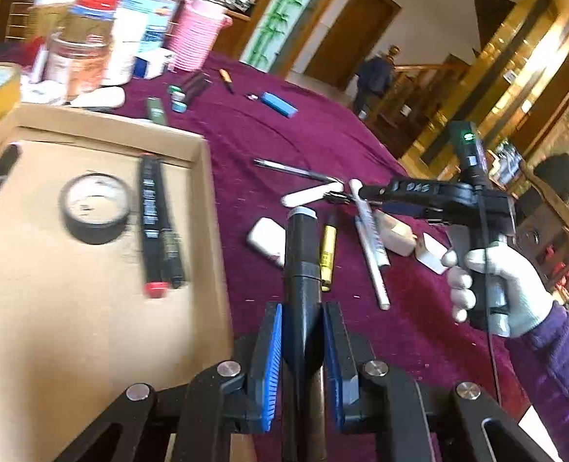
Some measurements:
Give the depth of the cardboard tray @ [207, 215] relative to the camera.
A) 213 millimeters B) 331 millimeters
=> A) 213 millimeters
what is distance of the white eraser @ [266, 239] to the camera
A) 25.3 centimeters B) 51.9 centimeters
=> A) 25.3 centimeters
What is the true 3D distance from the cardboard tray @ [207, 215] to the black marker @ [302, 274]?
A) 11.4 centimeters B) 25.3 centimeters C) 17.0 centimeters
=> A) 11.4 centimeters
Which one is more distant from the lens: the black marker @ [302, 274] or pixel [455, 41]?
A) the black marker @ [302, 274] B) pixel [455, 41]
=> B) pixel [455, 41]
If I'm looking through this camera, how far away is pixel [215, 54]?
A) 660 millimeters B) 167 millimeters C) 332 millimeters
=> A) 660 millimeters
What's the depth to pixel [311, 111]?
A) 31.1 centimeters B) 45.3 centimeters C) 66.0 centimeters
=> C) 66.0 centimeters
